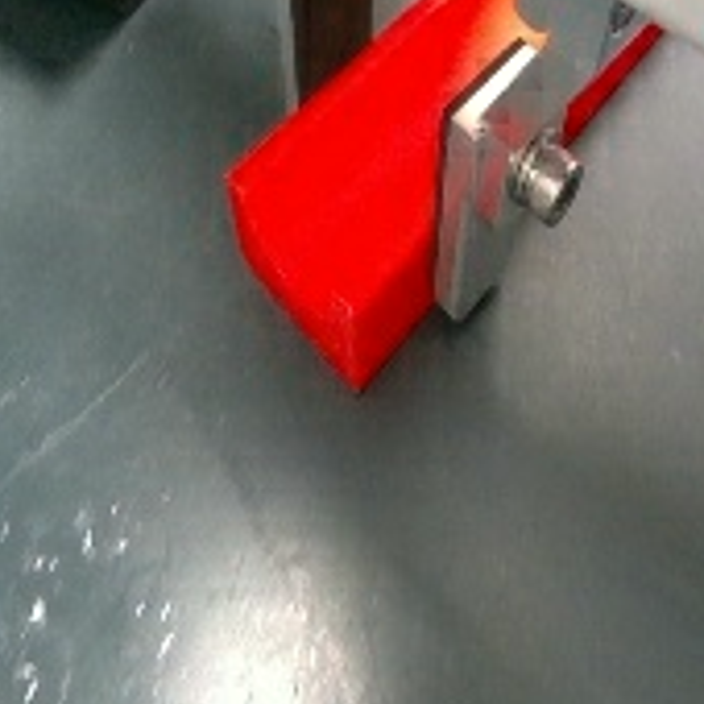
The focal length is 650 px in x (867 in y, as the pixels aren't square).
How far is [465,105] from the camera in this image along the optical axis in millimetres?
113

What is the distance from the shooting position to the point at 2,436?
0.136 m

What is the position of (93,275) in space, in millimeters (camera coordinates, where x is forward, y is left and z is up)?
(152, 60, 14)

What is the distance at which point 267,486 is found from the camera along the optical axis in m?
0.130

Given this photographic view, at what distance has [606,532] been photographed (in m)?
0.124

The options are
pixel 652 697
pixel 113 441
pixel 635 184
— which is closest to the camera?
pixel 652 697

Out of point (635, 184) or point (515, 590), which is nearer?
point (515, 590)

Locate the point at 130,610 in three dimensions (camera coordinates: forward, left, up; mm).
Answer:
(122, 41, -36)

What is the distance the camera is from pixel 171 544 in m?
0.127

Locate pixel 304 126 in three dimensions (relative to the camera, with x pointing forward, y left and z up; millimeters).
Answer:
(146, 11, 39)

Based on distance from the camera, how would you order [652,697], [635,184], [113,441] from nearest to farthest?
[652,697]
[113,441]
[635,184]

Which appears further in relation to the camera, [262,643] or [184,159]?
[184,159]

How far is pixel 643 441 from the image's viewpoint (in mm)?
131

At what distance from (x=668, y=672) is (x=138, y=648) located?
0.095m

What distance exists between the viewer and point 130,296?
0.149 m

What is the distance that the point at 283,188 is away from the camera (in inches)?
5.57

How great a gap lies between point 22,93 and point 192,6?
50mm

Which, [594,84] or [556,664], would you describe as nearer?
[556,664]

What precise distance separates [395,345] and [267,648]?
2.05 inches

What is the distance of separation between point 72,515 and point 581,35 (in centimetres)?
11.6

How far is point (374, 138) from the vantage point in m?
0.145

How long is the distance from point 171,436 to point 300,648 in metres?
0.042
